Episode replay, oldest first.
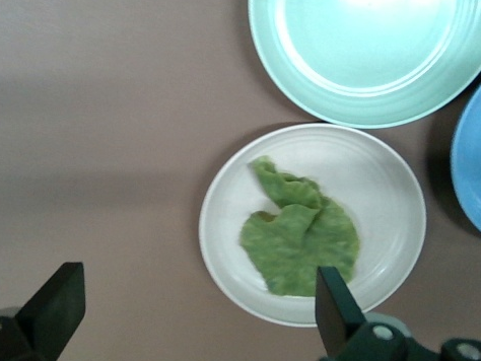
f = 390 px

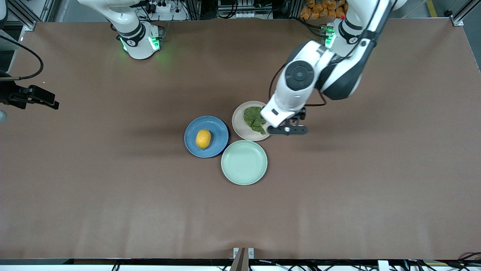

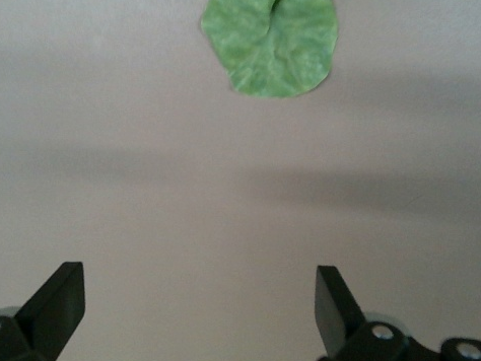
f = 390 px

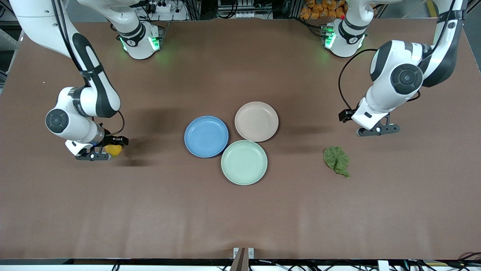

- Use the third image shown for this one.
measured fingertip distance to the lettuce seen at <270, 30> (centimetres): 22.2
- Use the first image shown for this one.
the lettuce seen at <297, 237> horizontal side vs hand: right
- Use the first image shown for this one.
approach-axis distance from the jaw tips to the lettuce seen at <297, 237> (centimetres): 18.5
